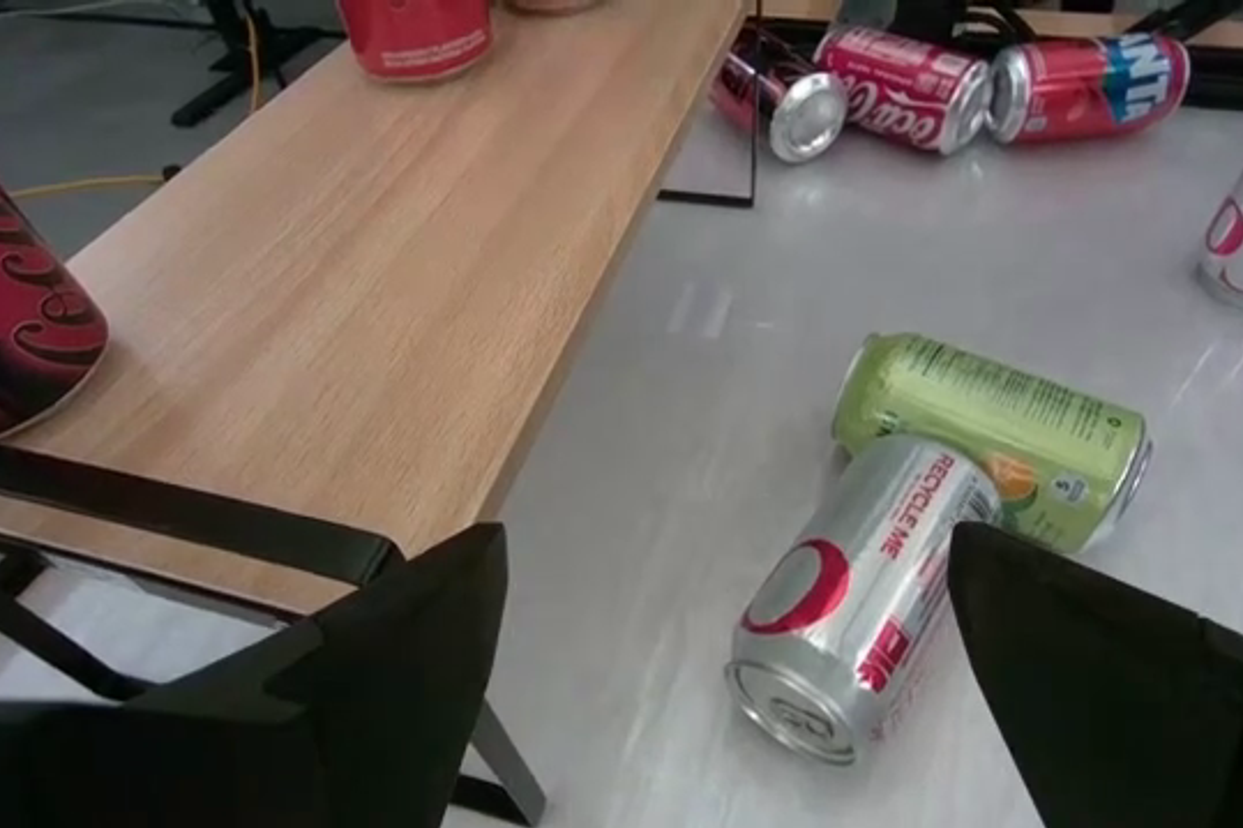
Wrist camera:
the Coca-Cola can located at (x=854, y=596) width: 5.3 cm
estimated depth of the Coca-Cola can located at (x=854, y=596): 25.1 cm
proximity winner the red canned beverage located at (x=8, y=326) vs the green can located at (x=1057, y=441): The red canned beverage
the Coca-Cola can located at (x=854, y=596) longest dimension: 12.7 cm
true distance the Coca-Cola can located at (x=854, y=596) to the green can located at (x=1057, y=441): 11.4 cm
